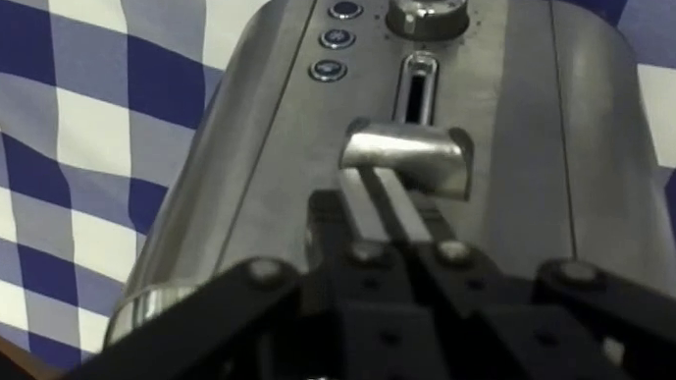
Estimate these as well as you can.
The z-distance from the camera to the surface at <14, 185> is 408 mm.
Checking the surface at <54, 134> against the surface at <660, 215>, the one with less depth is the surface at <660, 215>.
For the surface at <577, 109> versus the surface at <233, 213>, the deeper object is the surface at <577, 109>.
Looking at the surface at <394, 287> and the surface at <370, 26>, the one further back is the surface at <370, 26>.
In the real scene, the surface at <14, 185> and the surface at <394, 287> are separated by 350 mm, point to point.
